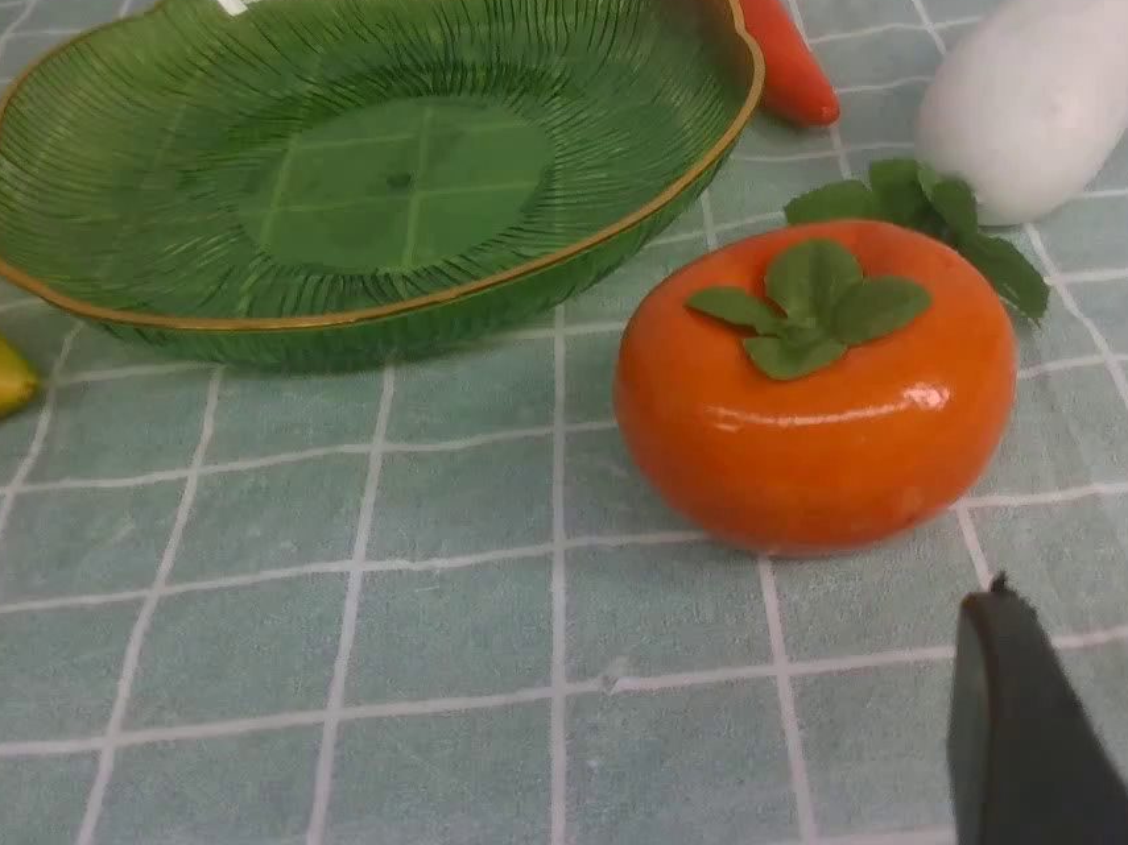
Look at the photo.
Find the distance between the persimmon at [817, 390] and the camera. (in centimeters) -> Approximately 23.7 cm
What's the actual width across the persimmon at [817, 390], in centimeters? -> Approximately 8.5 cm
